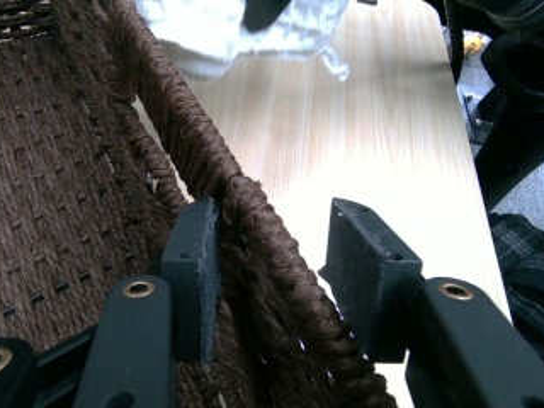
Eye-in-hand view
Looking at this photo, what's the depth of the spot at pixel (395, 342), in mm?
About 79 mm.

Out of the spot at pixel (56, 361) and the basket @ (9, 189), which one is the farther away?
The basket @ (9, 189).

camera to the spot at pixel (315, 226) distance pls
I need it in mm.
About 238 mm.

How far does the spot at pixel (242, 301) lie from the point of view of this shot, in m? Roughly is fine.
About 0.11 m.

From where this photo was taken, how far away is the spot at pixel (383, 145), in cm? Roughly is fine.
About 29 cm.

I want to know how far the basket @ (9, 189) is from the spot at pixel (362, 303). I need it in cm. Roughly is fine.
About 21 cm.

